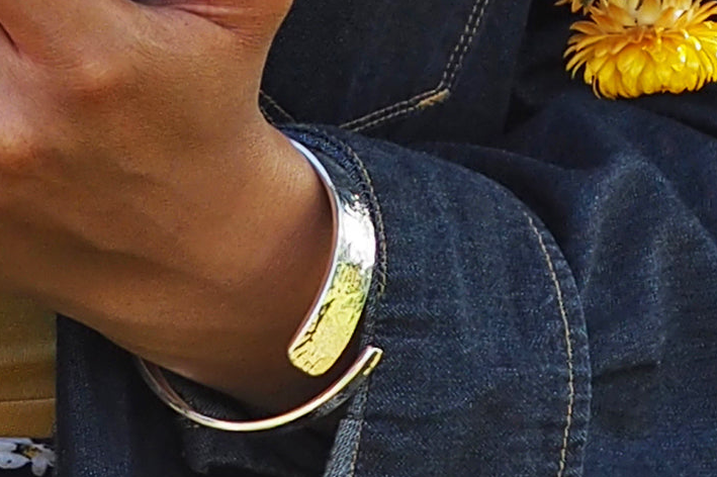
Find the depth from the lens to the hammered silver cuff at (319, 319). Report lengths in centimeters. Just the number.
48.2
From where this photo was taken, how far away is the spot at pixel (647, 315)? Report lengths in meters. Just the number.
0.530
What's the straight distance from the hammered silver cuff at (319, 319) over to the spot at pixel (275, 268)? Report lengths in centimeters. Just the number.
1.6
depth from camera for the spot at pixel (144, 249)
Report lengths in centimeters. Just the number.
46.2
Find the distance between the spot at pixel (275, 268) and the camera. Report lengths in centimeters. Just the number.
47.9
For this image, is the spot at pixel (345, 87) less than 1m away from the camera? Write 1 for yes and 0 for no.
1
